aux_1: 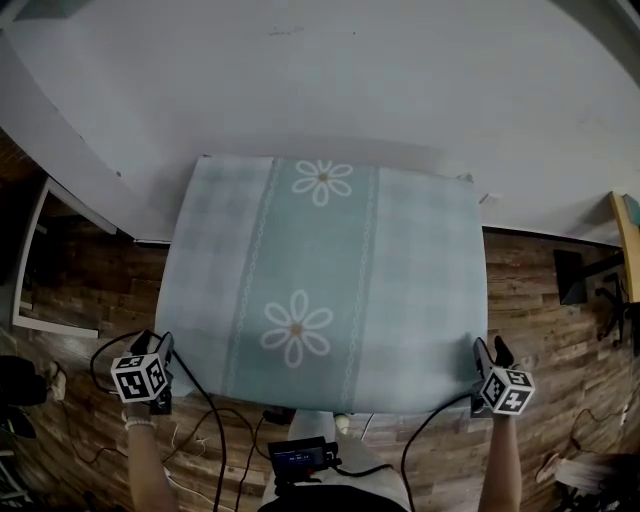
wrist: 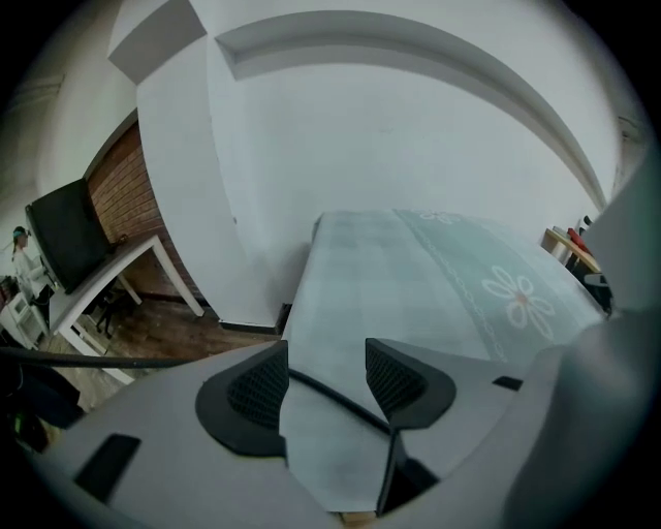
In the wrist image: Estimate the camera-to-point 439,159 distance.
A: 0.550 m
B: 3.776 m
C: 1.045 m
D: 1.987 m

A

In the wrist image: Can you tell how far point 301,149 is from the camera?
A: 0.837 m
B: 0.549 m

B

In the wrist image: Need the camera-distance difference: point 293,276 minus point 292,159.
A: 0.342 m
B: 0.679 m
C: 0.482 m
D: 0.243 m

A

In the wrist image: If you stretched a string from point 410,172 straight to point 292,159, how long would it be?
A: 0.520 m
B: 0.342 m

A

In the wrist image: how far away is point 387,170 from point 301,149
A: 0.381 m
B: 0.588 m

A

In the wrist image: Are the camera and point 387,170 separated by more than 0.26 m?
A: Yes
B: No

A

